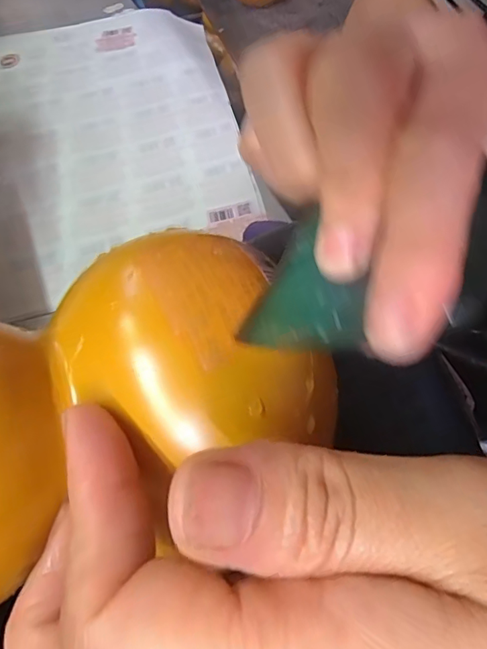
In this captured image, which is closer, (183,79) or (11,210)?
(11,210)

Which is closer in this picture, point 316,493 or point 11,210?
point 316,493

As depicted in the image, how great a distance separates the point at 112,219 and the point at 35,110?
17.8 cm

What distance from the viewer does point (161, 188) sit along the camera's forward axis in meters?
0.38

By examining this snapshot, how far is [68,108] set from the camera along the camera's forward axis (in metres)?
0.44

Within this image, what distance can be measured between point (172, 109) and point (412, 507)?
42.5 centimetres

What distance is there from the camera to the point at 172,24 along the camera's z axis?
0.49 m

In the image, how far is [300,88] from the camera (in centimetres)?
9.7

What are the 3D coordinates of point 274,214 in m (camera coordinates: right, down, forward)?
(0.024, -0.089, 0.355)

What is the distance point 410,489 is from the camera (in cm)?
8.8

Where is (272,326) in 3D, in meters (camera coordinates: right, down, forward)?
(0.008, 0.000, 0.119)

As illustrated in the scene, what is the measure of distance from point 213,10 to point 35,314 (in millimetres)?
653

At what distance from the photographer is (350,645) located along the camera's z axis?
0.08 metres

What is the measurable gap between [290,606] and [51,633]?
51 millimetres

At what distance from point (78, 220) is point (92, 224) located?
1.3 cm

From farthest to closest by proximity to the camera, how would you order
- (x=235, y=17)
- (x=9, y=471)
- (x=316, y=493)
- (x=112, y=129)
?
(x=235, y=17)
(x=112, y=129)
(x=9, y=471)
(x=316, y=493)

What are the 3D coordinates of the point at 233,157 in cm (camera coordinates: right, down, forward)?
(-0.9, -14.8, 38.3)

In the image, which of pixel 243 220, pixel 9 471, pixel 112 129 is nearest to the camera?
pixel 9 471

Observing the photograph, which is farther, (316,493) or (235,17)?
(235,17)

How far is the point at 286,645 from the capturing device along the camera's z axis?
0.08 meters

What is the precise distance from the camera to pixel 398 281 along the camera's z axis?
0.09 meters

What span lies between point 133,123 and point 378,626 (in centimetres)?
43.5

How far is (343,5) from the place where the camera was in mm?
688
